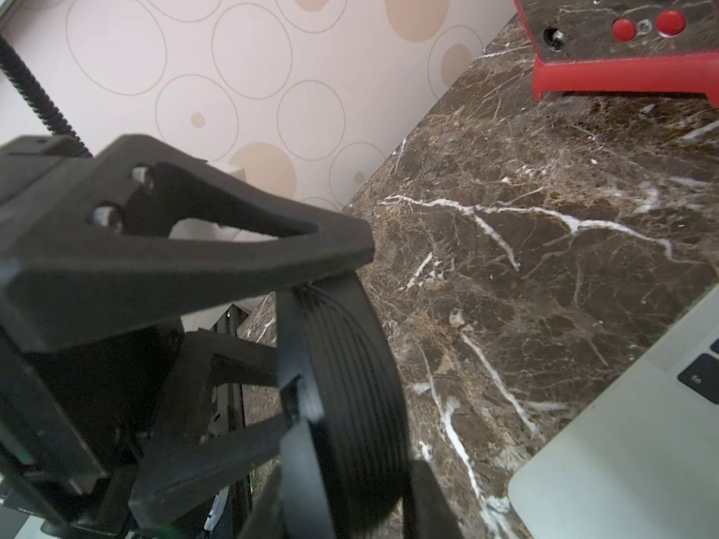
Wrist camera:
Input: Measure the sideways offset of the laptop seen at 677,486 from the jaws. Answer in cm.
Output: About 13.1 cm to the right.
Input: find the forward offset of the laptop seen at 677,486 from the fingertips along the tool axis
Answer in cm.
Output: Looks like 3.4 cm.
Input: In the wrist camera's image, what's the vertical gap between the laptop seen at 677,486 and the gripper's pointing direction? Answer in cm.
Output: Should be 5.0 cm down.
